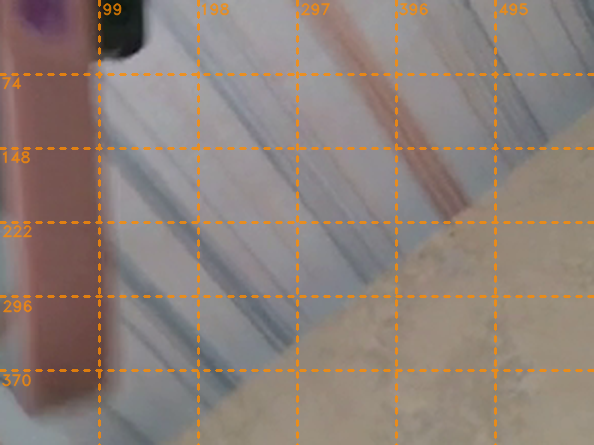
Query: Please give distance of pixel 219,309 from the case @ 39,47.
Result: ~28.8in
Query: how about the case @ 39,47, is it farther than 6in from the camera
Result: No
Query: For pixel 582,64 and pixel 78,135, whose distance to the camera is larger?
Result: Pixel 582,64
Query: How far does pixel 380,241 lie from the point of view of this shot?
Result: ~32.7in
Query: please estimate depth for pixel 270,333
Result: ~32.8in
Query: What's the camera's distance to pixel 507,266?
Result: ~26.1in
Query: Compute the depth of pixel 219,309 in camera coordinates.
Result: ~31.9in
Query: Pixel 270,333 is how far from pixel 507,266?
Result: ~10.8in
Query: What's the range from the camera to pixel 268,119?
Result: ~29.8in
